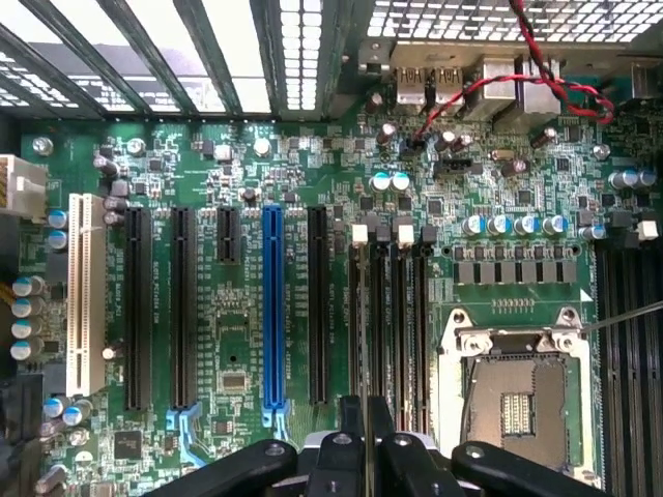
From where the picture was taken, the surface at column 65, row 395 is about 18 cm away.
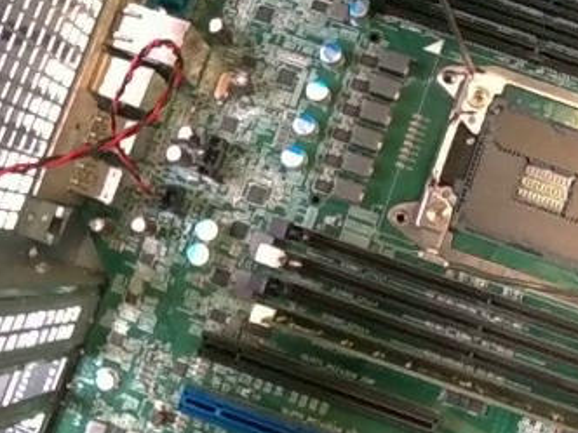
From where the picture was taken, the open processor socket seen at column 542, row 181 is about 25 cm away.
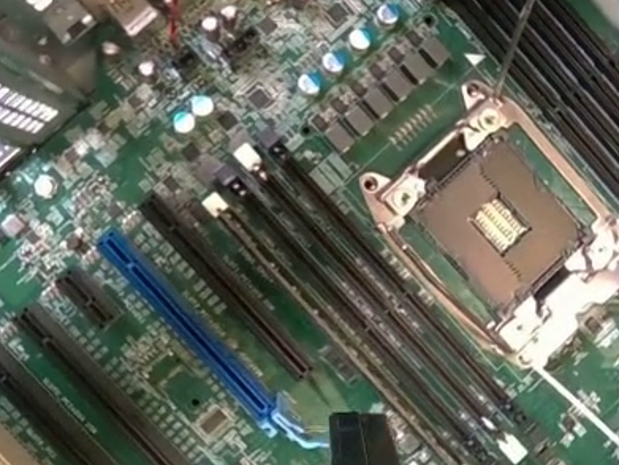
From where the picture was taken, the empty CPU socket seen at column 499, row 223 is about 25 cm away.
